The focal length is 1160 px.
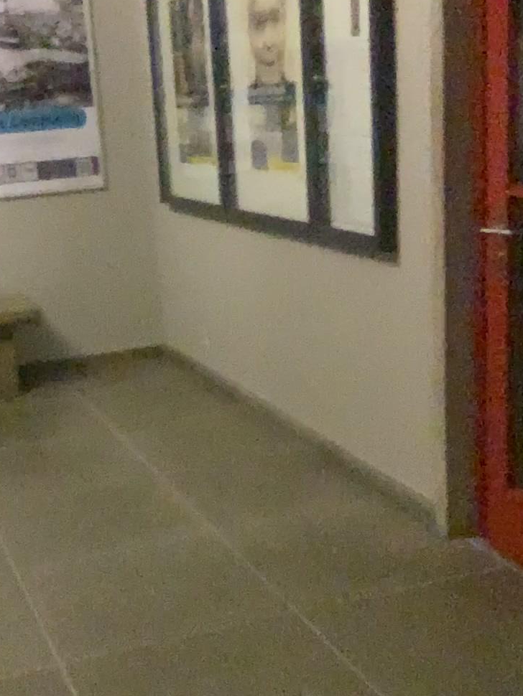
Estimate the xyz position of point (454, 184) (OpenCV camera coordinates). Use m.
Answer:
(0.55, -0.47, 3.44)

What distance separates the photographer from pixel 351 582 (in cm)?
342

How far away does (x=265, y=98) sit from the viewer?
182 inches

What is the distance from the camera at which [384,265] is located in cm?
389

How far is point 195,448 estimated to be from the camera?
15.4 feet

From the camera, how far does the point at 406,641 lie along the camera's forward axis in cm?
305

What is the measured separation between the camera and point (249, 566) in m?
3.57

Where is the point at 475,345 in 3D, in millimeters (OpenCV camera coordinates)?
(631, -4, 3494)

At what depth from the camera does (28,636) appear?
3170 millimetres

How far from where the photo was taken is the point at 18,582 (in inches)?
139

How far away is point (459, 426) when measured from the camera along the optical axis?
11.9 feet

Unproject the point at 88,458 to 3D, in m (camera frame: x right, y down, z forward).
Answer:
(-0.70, 0.45, 4.63)
